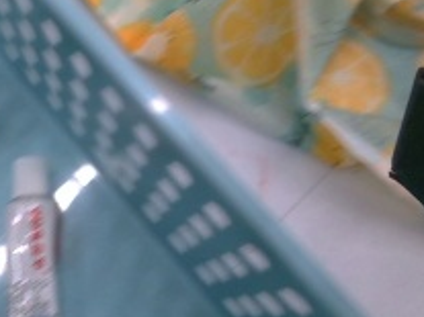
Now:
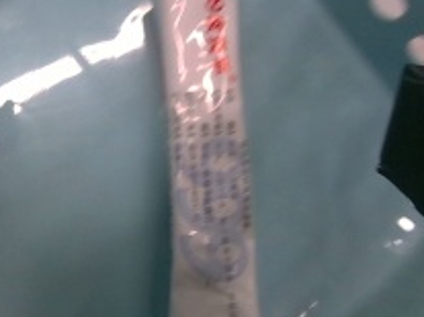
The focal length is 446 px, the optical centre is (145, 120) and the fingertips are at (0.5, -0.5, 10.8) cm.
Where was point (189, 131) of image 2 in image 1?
[17, 311]
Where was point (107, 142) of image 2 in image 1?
out of view
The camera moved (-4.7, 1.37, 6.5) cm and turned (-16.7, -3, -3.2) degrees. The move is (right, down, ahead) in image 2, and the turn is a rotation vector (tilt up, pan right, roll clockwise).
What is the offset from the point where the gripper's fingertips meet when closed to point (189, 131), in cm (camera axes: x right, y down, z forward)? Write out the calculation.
In image 1: (17, 311)
Lens distortion: small
Corrected for the turn = (17, 311) rotated by (16.7, 3, 3.2) degrees = (44, 163)
Parallax in x = 44 - 189 = -145 px
Pixels from centre = 44 - 145 = -101 px
Depth = (focal length * move right - pixels from centre * move ahead) / parallax = (446 * (-4.7) - (-101) * 6.5) / (-145) = (-2096.2 - (-656.5)) / (-145) = -1439.7 / (-145) = 9.9 cm
Right of the camera = (x - centre x) * depth / focal length = (189 - 145) * 9.9 / 446 = 1.0 cm
Down from the camera = (y - centre y) * depth / focal length = (131 - 120) * 9.9 / 446 = 0.2 cm
From the fingertips = (right, down, depth) - fingertips = (1.0, 0.2, 9.9) - (0.5, -0.5, 10.8) = (0.5, 0.7, -0.9) cm
Between the fingers? yes
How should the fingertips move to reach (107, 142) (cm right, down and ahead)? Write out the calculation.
In image 1: out of view, so can't triangulate
Depth ≈ 11.8 cm
Right of the camera = (x - centre x) * depth / focal length = (107 - 145) * 11.8 / 446 = -1.0 cm
Down from the camera = (y - centre y) * depth / focal length = (142 - 120) * 11.8 / 446 = 0.6 cm
From the fingertips = (right, down, depth) - fingertips = (-1.0, 0.6, 11.8) - (0.5, -0.5, 10.8) = (-1.5, 1.1, 1.0) cm
Between the fingers? maybe
